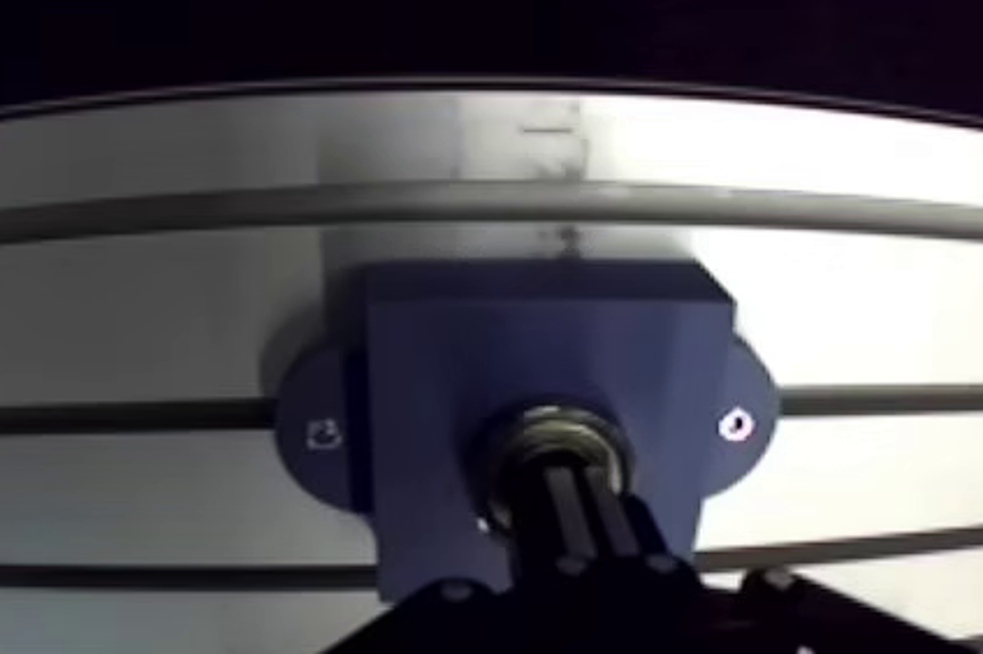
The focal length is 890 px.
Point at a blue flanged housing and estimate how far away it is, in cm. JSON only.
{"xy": [437, 367], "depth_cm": 17.7}
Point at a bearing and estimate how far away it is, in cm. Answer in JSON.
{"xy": [552, 437], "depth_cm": 17.7}
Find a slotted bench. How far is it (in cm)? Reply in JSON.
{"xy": [22, 321], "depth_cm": 19.4}
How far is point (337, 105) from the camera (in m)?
0.174
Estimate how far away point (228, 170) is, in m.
0.180
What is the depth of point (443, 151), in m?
0.180
